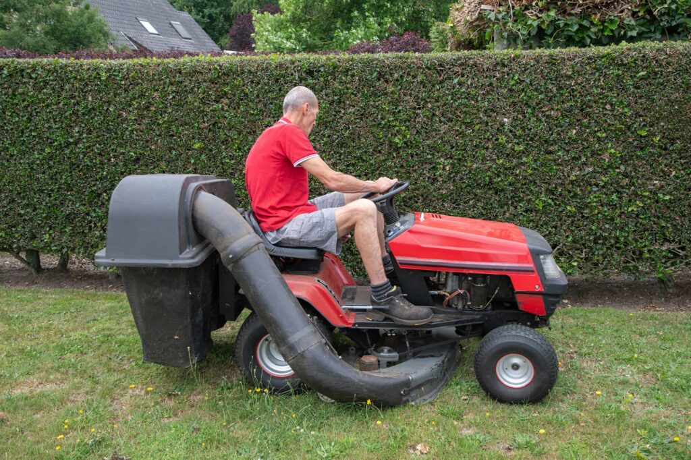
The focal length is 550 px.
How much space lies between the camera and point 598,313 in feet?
17.2

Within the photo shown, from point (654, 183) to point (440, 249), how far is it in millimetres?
2815

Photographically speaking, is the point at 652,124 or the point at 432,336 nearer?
the point at 432,336

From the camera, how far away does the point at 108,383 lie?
3822 millimetres

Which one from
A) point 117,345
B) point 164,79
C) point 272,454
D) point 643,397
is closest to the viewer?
point 272,454

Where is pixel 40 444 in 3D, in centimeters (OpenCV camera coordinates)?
(-168, 118, 305)

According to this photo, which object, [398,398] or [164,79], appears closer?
[398,398]

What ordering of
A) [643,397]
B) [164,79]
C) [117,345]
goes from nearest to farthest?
[643,397], [117,345], [164,79]

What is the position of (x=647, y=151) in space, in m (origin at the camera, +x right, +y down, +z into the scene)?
(2.80, -0.73, 5.12)

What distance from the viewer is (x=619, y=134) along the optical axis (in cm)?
512

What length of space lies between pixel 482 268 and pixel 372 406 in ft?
3.68

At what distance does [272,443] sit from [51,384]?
1821 millimetres

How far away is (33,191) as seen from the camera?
6016 mm

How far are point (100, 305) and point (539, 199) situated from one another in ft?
14.6

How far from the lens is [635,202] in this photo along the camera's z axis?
523 centimetres

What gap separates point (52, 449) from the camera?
118 inches

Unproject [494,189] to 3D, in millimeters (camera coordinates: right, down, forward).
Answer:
(1451, -398, 5391)

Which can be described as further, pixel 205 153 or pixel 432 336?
pixel 205 153

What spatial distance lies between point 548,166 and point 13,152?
5528mm

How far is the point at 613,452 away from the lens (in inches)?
114

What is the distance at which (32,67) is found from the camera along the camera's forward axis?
18.9 ft

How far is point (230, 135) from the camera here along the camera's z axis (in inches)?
221

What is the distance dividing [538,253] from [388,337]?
1.20 meters
